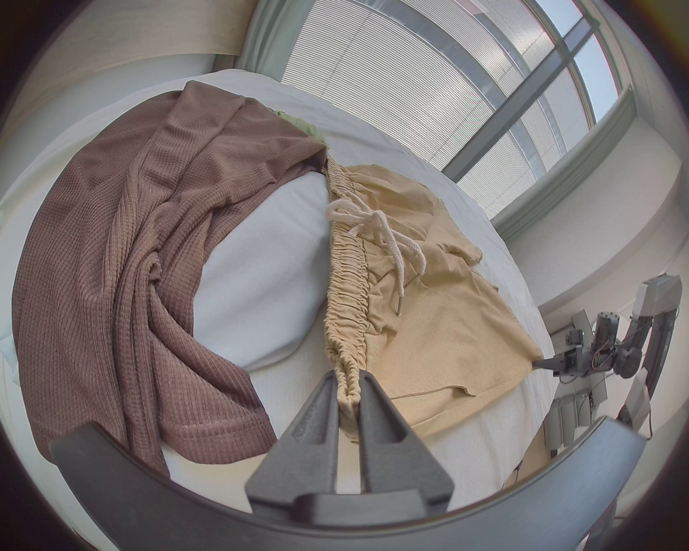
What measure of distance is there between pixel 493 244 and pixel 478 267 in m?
0.476

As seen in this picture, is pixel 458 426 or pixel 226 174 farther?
pixel 458 426

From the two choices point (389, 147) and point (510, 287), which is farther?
point (389, 147)

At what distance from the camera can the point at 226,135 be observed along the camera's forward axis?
152mm

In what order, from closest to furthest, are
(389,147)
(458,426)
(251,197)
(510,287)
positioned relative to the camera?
(251,197) → (458,426) → (510,287) → (389,147)

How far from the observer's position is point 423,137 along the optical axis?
1.064m

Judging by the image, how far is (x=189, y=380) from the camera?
2.45 inches

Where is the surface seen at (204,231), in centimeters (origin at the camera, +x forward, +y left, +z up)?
(9.1, 8.2, 2.6)

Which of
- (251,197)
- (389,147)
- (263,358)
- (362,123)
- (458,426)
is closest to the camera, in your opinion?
(263,358)

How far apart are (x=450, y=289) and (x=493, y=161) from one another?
1585mm

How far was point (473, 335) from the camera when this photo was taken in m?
0.236

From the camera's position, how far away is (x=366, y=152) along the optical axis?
0.443m

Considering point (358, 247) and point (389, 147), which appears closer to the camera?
point (358, 247)

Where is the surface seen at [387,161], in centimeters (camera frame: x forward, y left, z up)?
(48.9, -12.9, 34.0)

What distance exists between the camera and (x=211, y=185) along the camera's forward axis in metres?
0.113

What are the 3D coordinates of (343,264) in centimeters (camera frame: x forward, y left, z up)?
(13.6, 0.0, 0.8)

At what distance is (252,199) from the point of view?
128 millimetres

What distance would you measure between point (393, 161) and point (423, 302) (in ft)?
1.656

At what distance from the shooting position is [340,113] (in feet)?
2.183

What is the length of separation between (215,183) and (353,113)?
4.148 feet

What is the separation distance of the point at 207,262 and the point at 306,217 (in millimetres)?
94

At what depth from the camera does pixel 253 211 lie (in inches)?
4.89

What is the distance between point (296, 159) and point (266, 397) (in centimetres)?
22.2
